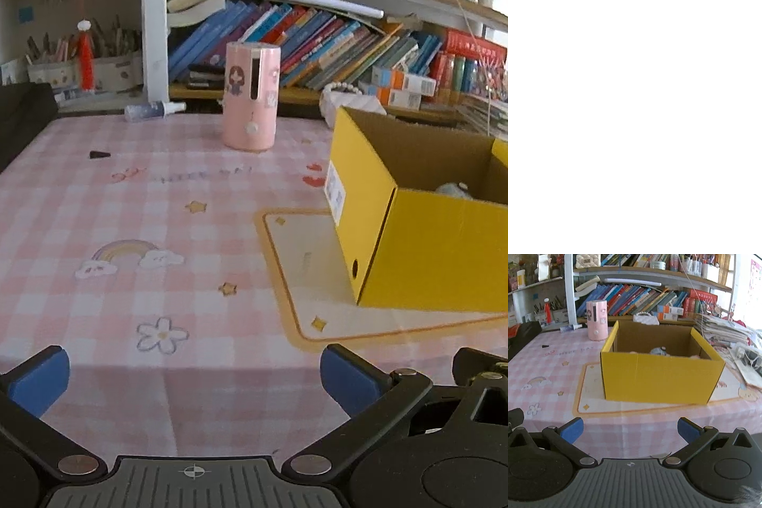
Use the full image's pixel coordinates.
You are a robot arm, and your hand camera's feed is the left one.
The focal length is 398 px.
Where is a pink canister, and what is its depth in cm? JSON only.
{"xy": [250, 96], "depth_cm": 56.1}
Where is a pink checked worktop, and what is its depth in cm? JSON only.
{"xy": [109, 228], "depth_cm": 43.7}
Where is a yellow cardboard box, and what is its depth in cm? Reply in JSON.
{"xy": [455, 247], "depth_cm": 28.6}
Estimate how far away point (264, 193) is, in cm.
50.3
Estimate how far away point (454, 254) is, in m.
0.29
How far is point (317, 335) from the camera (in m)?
0.31
